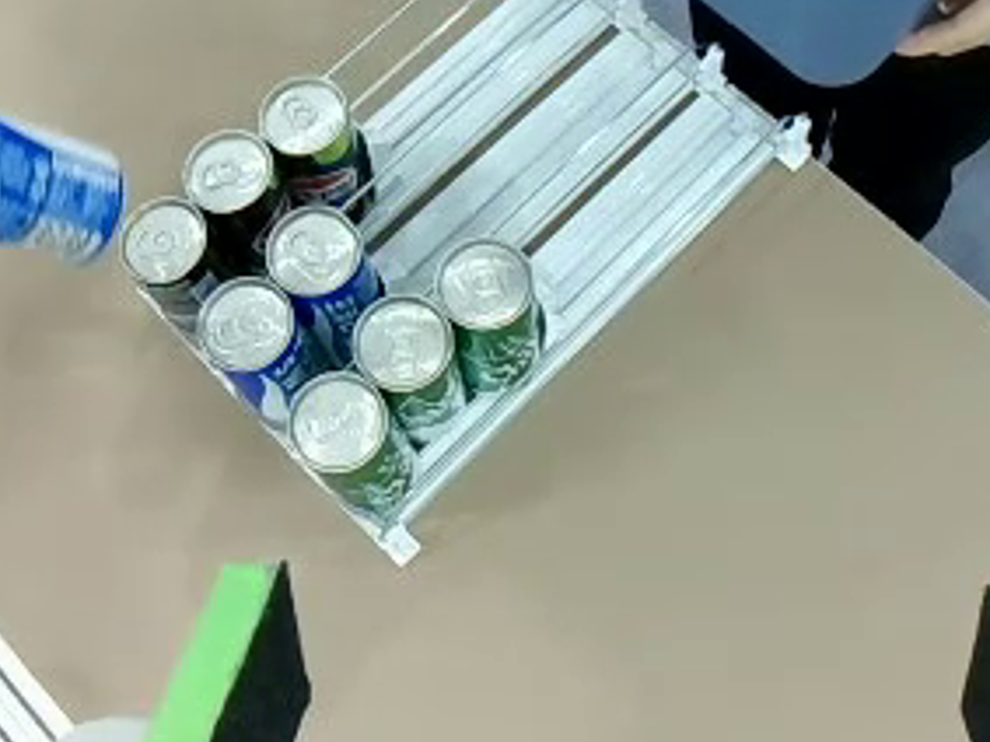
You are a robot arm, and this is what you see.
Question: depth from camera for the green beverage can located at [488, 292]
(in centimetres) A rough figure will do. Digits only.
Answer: 64

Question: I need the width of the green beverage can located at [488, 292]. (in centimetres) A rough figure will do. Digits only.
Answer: 4

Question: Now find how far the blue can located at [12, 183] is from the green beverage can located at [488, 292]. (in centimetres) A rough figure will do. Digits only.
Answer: 26

